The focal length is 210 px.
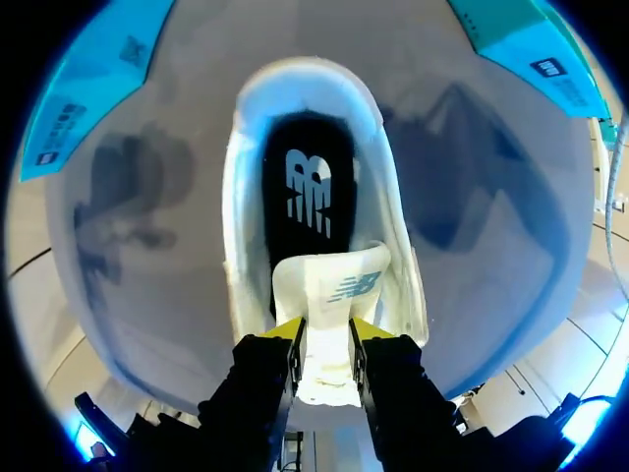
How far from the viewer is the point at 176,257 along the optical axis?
0.583 ft

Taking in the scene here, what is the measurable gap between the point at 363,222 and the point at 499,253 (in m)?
0.22

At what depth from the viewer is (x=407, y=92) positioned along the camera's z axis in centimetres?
14.6

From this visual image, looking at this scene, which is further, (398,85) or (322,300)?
(398,85)

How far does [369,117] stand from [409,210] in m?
0.13

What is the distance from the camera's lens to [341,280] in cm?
9.2

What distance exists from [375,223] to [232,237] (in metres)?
0.07

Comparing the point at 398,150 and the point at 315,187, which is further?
the point at 398,150

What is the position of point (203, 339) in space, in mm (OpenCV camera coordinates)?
(-162, 127, 212)

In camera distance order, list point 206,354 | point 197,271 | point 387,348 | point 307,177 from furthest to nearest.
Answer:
point 206,354 → point 197,271 → point 307,177 → point 387,348

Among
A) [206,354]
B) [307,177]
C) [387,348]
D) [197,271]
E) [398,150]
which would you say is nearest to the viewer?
[387,348]

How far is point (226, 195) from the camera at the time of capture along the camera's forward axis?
0.09m

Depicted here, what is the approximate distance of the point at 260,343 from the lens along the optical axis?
78 mm

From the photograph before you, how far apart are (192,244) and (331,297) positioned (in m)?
0.16

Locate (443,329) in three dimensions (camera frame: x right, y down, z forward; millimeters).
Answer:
(155, 118, 229)

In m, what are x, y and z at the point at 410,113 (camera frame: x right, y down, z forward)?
(0.075, -0.117, 0.153)

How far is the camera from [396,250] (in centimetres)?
9.4

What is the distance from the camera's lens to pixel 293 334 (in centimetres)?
8.8

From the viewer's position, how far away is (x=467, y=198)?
0.586ft

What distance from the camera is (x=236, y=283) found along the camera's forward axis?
3.56 inches

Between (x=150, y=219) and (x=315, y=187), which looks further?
(x=150, y=219)

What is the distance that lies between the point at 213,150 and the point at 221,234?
3.07 inches

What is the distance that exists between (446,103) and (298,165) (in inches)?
6.59
